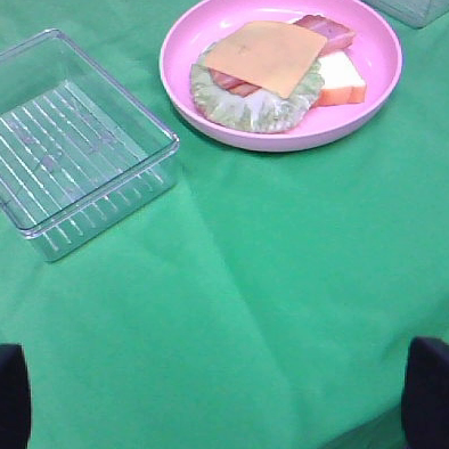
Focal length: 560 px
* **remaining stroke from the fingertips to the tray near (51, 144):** 38.3 cm
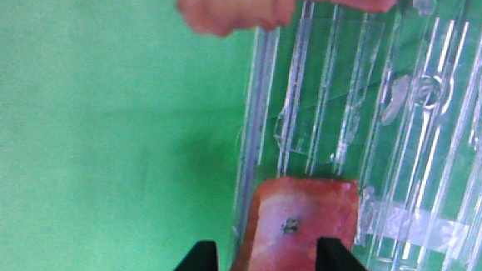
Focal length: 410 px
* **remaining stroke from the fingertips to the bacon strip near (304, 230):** 4.1 cm
